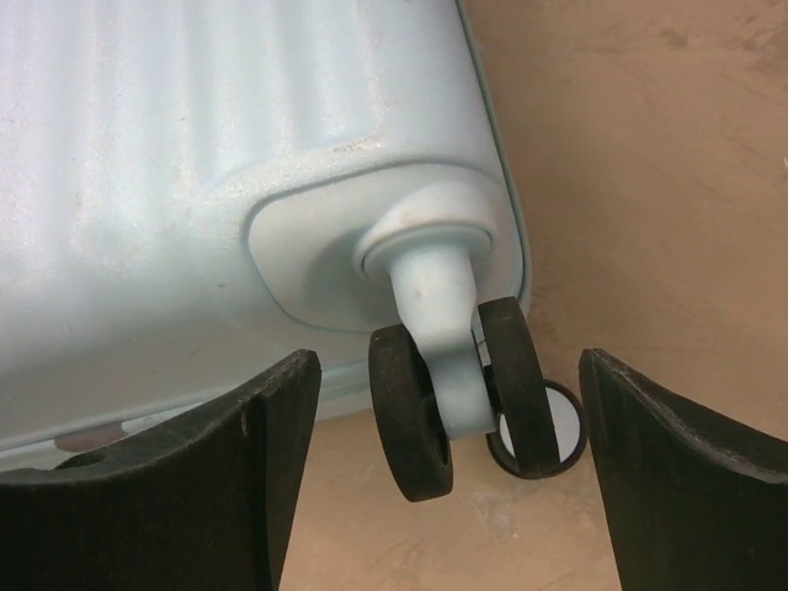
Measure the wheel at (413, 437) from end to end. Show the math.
True size ≈ 5.0 cm
Opposite edges: (381, 329), (431, 497)
Size in the image = √((431 − 381)² + (497 − 329)²) = 175 px
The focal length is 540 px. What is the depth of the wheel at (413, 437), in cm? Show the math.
Distance from the camera = focal length × true size / size in the image = 540 × 5.0 / 175 = 15.4 cm
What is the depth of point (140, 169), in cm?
15.0
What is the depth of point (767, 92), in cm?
40.0
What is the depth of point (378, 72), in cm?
15.1
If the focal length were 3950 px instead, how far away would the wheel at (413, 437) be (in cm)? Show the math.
Distance from the camera = focal length × true size / size in the image = 3950 × 5.0 / 175 = 112.9 cm
